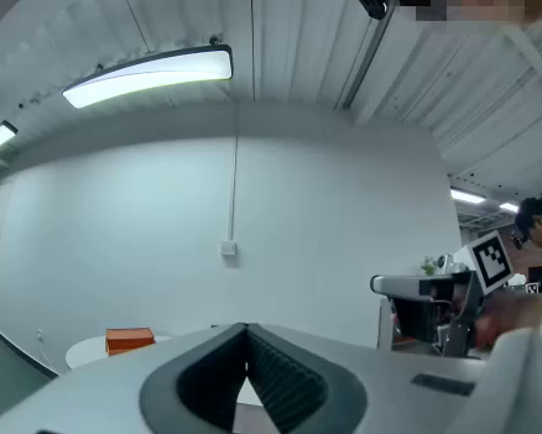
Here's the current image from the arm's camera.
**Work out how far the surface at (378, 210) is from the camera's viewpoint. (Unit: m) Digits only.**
1.320

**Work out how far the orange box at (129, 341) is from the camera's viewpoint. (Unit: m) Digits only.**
0.635

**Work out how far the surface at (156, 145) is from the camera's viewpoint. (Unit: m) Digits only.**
1.324

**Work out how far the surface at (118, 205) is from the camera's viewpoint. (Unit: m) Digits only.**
1.144

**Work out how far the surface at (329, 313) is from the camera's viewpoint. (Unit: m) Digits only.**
1.078

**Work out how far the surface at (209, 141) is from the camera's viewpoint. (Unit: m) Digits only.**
1.363

